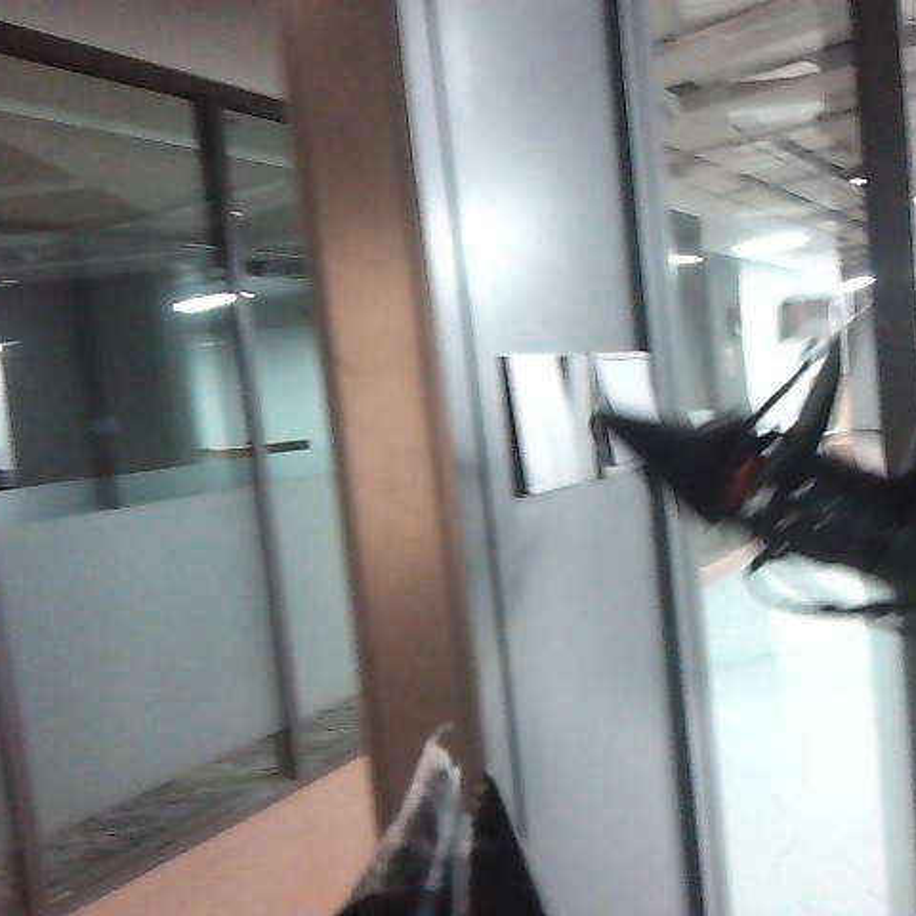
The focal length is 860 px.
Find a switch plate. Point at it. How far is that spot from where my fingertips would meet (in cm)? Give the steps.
Where the fingertips would meet: at (458, 807), depth ≈ 9.5 cm
Switch plate: at (575, 416), depth ≈ 63.6 cm
Ahead = object depth − fingertip depth = 63.6 − 9.5 = 54.1 cm
Right of the fingertips ≈ 3.3 cm
Down from the fingertips ≈ -7.0 cm
Straight-line distance = √(ahead² + right² + down²) = √(54.1² + 3.3² + (-7.0)²) = 54.7 cm
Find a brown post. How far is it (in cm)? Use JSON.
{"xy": [365, 382], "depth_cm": 53.6}
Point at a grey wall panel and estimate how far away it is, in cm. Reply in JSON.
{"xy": [556, 630], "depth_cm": 60.0}
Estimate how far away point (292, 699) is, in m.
3.467
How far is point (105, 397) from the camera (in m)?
2.981
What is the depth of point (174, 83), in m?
3.093
